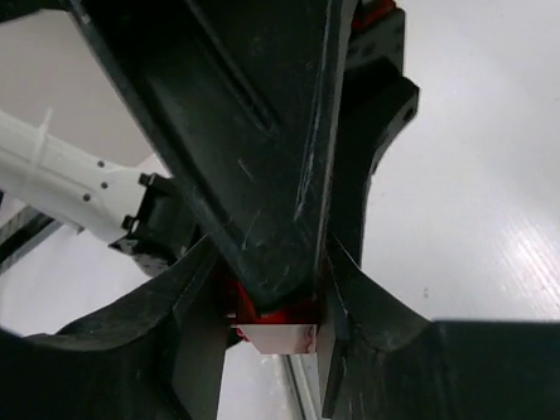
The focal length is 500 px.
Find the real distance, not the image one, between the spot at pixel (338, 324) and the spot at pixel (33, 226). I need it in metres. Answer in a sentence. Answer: The distance from the spot at pixel (338, 324) to the spot at pixel (33, 226) is 1.025m.
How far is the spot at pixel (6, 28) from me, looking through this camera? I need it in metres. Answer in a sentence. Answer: The estimated depth of the spot at pixel (6, 28) from the camera is 0.614m.
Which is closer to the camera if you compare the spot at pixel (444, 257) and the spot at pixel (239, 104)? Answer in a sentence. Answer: Of the spot at pixel (444, 257) and the spot at pixel (239, 104), the one in front from the camera's view is the spot at pixel (239, 104).
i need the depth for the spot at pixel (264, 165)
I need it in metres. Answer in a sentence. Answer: The image puts the spot at pixel (264, 165) at a depth of 0.103m.
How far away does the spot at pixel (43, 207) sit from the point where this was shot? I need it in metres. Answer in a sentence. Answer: Relative to the camera, the spot at pixel (43, 207) sits at a depth of 0.444m.
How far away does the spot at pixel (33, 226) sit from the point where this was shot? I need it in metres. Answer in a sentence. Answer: The image puts the spot at pixel (33, 226) at a depth of 0.981m.
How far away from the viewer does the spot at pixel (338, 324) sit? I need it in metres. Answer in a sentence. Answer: The spot at pixel (338, 324) sits 0.082m from the camera.
